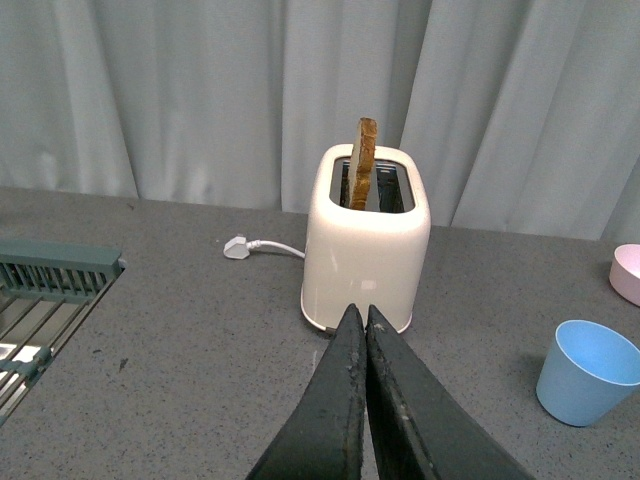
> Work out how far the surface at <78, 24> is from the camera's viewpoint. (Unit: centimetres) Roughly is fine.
58 cm
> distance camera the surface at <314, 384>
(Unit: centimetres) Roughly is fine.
7 cm
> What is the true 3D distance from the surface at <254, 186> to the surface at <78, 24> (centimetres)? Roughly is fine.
35 cm
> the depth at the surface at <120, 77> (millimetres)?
630 mm
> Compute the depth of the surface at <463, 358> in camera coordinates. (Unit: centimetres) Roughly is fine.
46 cm
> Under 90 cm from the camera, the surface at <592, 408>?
yes
